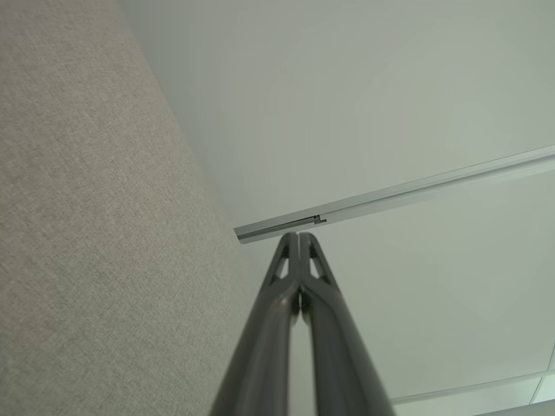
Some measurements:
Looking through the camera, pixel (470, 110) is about 613 millimeters away.
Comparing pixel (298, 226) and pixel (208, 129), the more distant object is pixel (298, 226).
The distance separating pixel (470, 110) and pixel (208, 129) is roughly 598 millimeters.
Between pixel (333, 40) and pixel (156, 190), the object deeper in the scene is pixel (333, 40).
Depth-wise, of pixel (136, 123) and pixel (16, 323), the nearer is pixel (16, 323).
